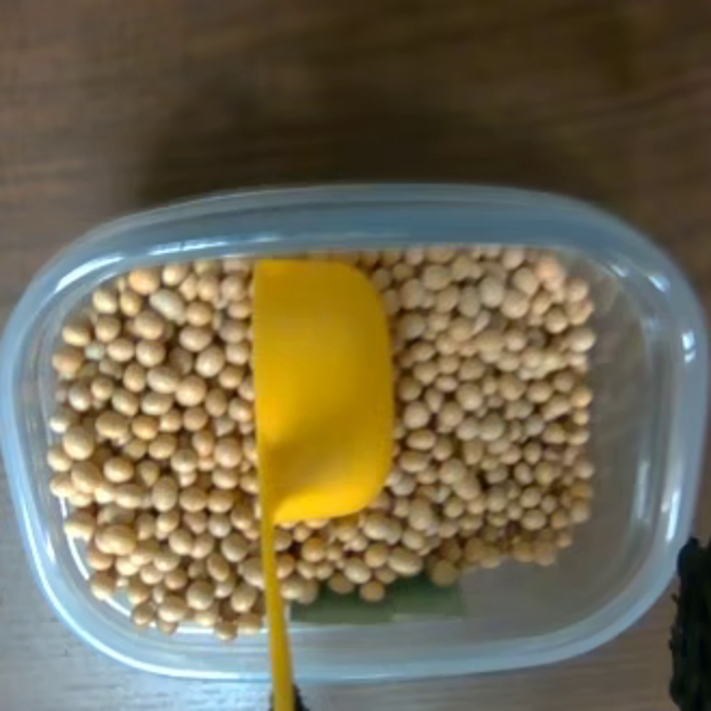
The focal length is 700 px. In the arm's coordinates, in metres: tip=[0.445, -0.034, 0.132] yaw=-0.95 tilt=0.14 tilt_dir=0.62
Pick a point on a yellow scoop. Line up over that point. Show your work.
Yellow scoop: pixel (323, 368)
Going straight down, the gripper lands at: (301, 470)
Offset right in the image ≈ 0.005 m
Offset up in the image ≈ 0.021 m
Image right, in the arm's axes = (cos(yaw), sin(yaw)) = (cos(-0.95), sin(-0.95)) = (0.582, -0.813)
Image up, in the arm's axes = (-sin(yaw), cos(yaw)) = (0.813, 0.582)
Move = offset right × image right + offset up × image up = 0.005 × (0.582, -0.813) + 0.021 × (0.813, 0.582) = (0.020, 0.008) m
New position = tip + move = (0.445, -0.034) + (0.020, 0.008) = (0.465, -0.026) m
Distance to move = √(0.020² + 0.008²) = 0.022 m
Lined up already (within 0.02 m)? 0.022 ≥ 0.02, so no
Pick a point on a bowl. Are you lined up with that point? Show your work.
Bowl: pixel (534, 614)
Going straight down, the gripper lands at: (301, 470)
Offset right in the image ≈ 0.061 m
Offset up in the image ≈ -0.049 m
Image right, in the arm's axes = (cos(yaw), sin(yaw)) = (cos(-0.95), sin(-0.95)) = (0.582, -0.813)
Image up, in the arm's axes = (-sin(yaw), cos(yaw)) = (0.813, 0.582)
Move = offset right × image right + offset up × image up = 0.061 × (0.582, -0.813) + (-0.049) × (0.813, 0.582) = (-0.004, -0.078) m
New position = tip + move = (0.445, -0.034) + (-0.004, -0.078) = (0.441, -0.112) m
Distance to move = √((-0.004)² + (-0.078)²) = 0.078 m
Lined up (within 0.02 m)? 0.078 ≥ 0.02, so no
